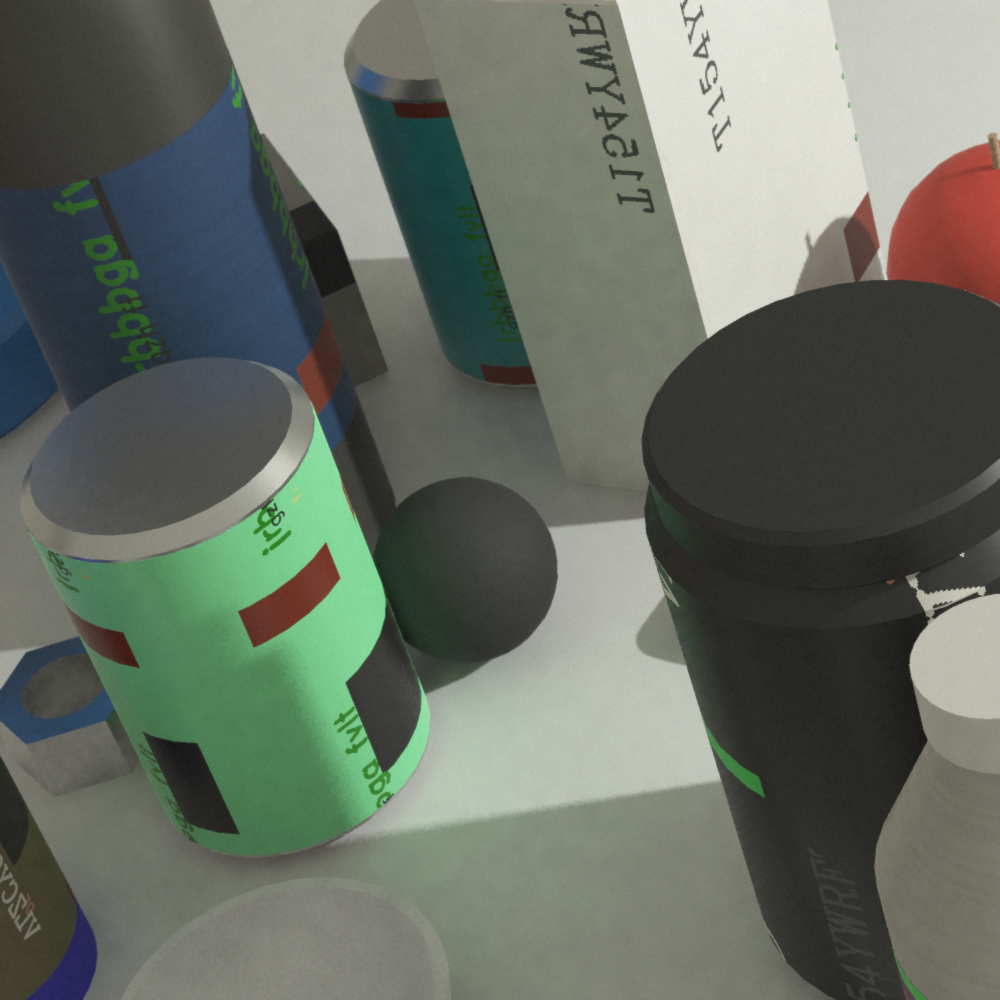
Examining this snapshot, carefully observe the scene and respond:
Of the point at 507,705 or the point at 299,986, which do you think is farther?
the point at 507,705

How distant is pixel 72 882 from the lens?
707mm

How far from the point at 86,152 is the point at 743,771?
0.23m

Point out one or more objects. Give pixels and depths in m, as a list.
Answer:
- can [229,604]: 0.638 m

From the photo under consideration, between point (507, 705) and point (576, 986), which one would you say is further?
point (507, 705)

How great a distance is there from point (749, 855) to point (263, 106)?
1.562ft

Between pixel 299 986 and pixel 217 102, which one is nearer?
pixel 299 986

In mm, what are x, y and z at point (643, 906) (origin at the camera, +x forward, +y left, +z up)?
(648, -34, -96)

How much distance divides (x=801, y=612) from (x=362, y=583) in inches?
6.78

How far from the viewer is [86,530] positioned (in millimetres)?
633

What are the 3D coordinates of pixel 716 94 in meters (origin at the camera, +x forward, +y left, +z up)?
(0.702, -0.056, 0.104)

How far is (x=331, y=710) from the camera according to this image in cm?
66.7

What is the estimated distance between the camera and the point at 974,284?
720 mm

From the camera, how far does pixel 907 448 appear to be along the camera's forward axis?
20.64 inches

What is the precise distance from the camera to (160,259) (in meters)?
0.69

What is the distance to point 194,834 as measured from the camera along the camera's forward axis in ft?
2.28

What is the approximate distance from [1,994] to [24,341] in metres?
0.27

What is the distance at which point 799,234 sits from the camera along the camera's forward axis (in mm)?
754
